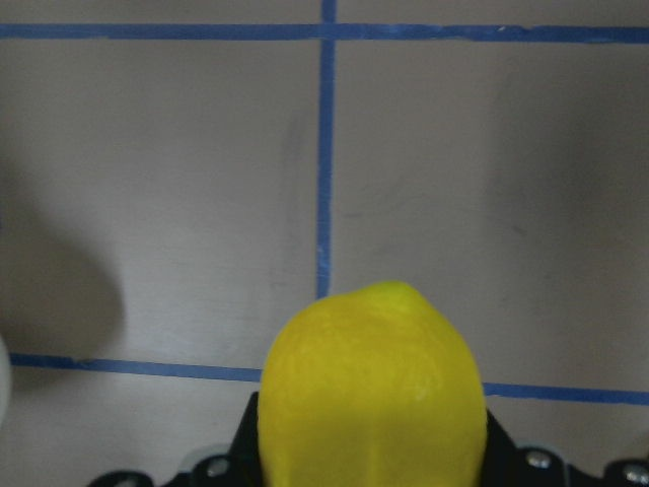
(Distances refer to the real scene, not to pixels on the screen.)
spatial distance pixel (221, 245) to pixel (305, 121) = 104 mm.
pixel (122, 369)–pixel (376, 52) distance = 291 mm.
pixel (122, 369) depth from viewpoint = 355 mm.
depth of pixel (496, 342) = 327 mm.
true distance pixel (496, 342) to pixel (59, 107) = 345 mm.
